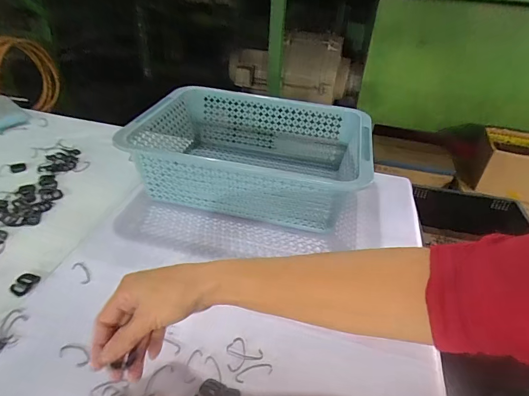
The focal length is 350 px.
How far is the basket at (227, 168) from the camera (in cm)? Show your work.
Edge pixels: (113, 137), (374, 176)
Physical size ≈ 48.0 cm
Size in pixels = √((374 − 113)² + (176 − 137)²) = 264 px
Depth = focal length × physical size ÷ size in pixels = 350 × 48.0 ÷ 264 = 63.6 cm
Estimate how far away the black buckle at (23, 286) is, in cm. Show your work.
Edge pixels: (13, 294), (34, 274)
Physical size ≈ 3.7 cm
Size in pixels = √((34 − 13)² + (294 − 274)²) = 29 px
Depth = focal length × physical size ÷ size in pixels = 350 × 3.7 ÷ 29 = 44.7 cm
